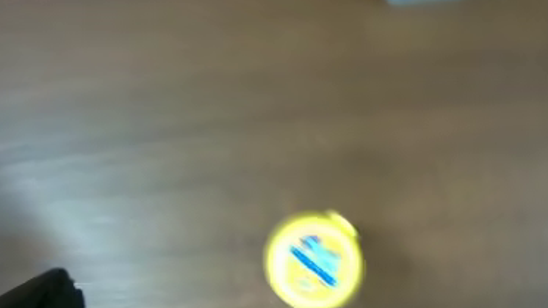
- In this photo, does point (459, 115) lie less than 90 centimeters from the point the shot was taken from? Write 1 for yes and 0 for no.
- 1
